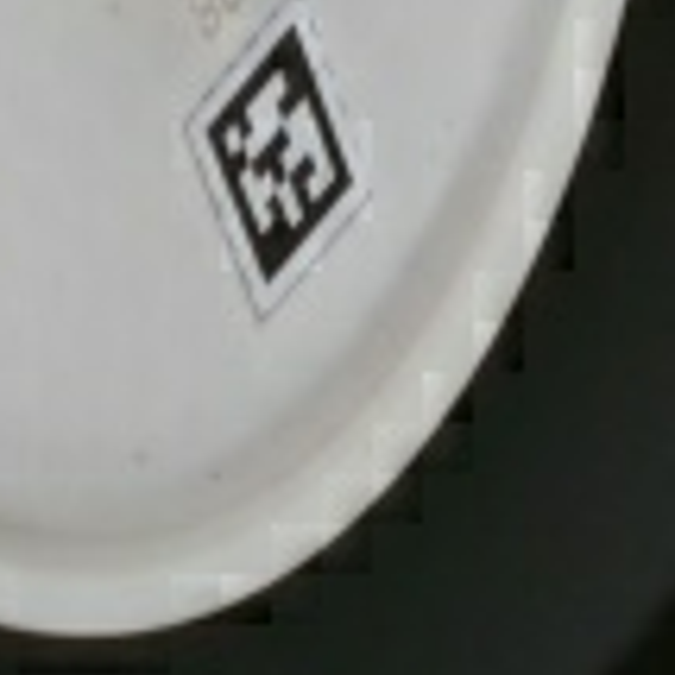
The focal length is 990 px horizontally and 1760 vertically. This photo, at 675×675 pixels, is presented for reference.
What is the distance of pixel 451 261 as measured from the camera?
0.618ft

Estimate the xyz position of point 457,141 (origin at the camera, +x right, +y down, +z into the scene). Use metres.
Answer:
(0.022, -0.020, 0.186)

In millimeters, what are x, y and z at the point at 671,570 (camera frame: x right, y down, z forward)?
(68, 27, 203)

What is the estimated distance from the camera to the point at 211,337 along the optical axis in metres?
0.19

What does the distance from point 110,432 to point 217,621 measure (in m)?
0.03

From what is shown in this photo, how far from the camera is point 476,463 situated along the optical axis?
0.650ft

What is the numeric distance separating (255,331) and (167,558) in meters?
0.03

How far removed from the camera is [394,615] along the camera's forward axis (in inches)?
7.93

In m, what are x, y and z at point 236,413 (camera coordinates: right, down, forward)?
(-0.019, 0.008, 0.189)

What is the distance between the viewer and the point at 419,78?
0.18m

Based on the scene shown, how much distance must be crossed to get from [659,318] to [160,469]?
0.10 meters

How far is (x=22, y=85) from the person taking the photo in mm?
182

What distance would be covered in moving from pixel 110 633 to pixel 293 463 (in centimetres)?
4.6

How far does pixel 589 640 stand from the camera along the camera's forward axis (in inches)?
8.03

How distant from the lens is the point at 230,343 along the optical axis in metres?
0.19

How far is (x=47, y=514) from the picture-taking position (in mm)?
190

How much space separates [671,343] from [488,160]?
43 mm

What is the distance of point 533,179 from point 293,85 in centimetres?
4.5
